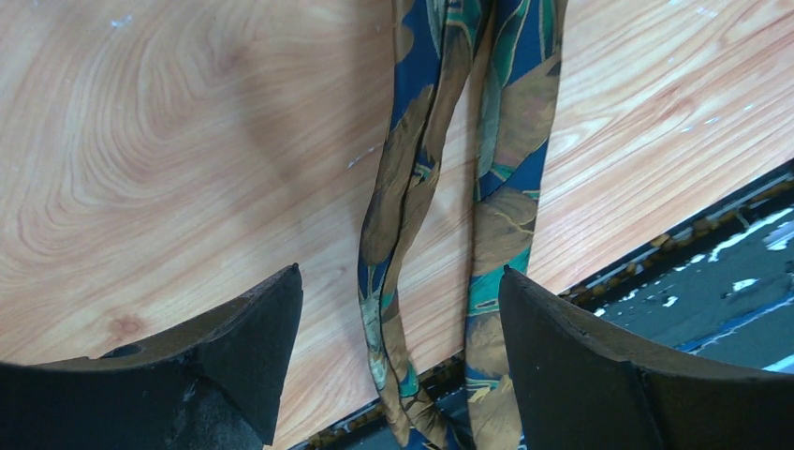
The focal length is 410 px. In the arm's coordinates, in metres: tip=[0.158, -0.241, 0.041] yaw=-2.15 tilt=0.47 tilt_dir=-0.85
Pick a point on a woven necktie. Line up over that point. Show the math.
Woven necktie: at (439, 25)
Going straight down, the gripper lands at: (396, 261)
Error right in the picture ≈ 0.010 m
Error up in the picture ≈ 0.083 m
Picture right, in the arm's axes = (cos(yaw), sin(yaw)) = (cos(-2.15), sin(-2.15)) = (-0.547, -0.837)
Picture up, in the arm's axes = (-sin(yaw), cos(yaw)) = (0.837, -0.547)
Move = error right × picture right + error up × picture up = 0.010 × (-0.547, -0.837) + 0.083 × (0.837, -0.547) = (0.064, -0.054) m
New position = tip + move = (0.158, -0.241) + (0.064, -0.054) = (0.222, -0.295) m
Distance to move = √(0.064² + (-0.054)²) = 0.084 m
Already lined up (within 0.02 m)? 0.084 ≥ 0.02, so no
